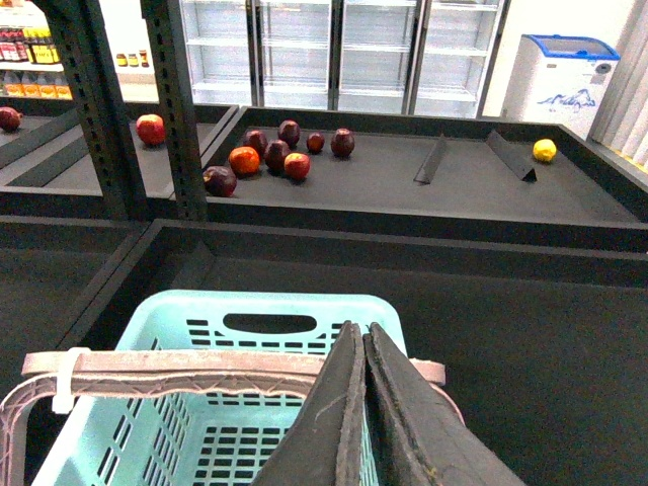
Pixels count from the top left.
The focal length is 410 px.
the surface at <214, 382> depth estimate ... 24 cm
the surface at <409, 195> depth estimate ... 112 cm
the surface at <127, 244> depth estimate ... 78 cm
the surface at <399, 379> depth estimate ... 8 cm
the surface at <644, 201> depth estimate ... 103 cm
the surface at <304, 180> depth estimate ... 119 cm
